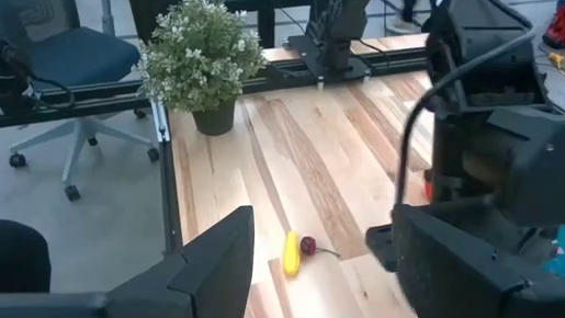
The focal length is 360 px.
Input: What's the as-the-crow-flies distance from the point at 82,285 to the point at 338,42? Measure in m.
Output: 1.27 m
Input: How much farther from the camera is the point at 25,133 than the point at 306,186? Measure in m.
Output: 1.42 m
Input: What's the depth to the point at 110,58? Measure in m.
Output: 1.49 m
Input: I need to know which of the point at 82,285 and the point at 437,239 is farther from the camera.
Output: the point at 82,285
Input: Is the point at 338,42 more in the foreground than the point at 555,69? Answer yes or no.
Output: yes
